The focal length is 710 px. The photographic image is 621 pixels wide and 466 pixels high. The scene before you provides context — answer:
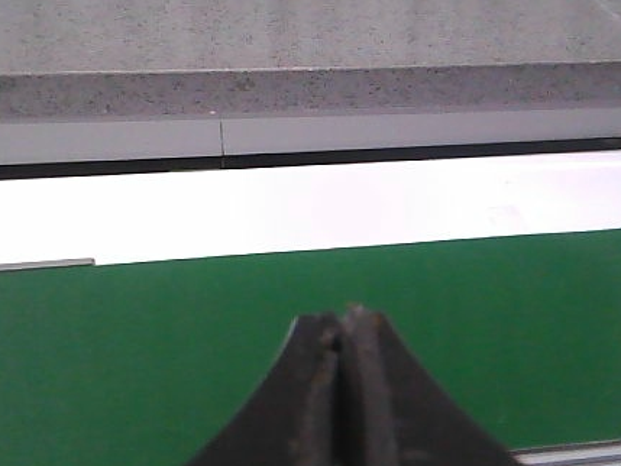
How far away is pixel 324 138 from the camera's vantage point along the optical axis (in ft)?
2.04

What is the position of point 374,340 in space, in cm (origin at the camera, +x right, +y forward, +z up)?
(1.0, 10.6, -1.6)

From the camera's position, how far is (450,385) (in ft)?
1.17

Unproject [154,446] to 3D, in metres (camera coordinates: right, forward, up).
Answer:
(-0.070, 0.328, -0.095)

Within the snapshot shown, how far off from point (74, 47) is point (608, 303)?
450 millimetres

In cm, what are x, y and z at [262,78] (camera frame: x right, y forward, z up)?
(-3.8, 56.6, 12.4)

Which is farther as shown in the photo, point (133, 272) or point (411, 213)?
point (411, 213)

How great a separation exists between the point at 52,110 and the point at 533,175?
40.6 centimetres

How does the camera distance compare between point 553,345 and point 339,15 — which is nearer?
point 553,345

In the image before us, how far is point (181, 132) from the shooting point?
1.986ft

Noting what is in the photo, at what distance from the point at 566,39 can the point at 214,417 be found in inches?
18.15

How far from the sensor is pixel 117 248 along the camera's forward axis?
1.764 feet

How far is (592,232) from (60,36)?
0.45 m

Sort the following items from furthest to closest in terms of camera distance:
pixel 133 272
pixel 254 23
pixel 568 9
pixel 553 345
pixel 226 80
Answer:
pixel 568 9 → pixel 254 23 → pixel 226 80 → pixel 133 272 → pixel 553 345

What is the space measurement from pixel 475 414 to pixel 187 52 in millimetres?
380

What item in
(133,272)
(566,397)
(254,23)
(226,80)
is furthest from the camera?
(254,23)

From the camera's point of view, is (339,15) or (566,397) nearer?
(566,397)

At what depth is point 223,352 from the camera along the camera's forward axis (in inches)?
14.61

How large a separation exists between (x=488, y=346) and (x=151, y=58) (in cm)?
35.8

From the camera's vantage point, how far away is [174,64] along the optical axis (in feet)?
1.85

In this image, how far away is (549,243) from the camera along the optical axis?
44.0 cm

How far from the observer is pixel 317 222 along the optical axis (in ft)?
1.85

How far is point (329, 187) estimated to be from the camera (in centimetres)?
60.1
